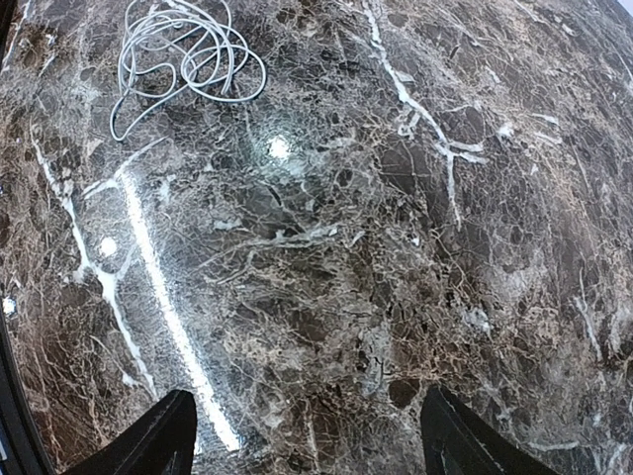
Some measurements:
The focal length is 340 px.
**Question:** how far forward must the claw go to be level with the white coil at (179,29)
In cm, please. A rough figure will do. Return JSON.
**Answer:** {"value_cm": 21}

**Question:** gripper to the white coil at (179,29): go left or go right? Return JSON.
**Answer:** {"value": "left"}

**Question:** Looking through the gripper camera, what's the vertical distance between the gripper's aim line and the white coil at (179,29) in cm? A rough figure will do. Return JSON. Count down as positive.
**Answer:** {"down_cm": -14}

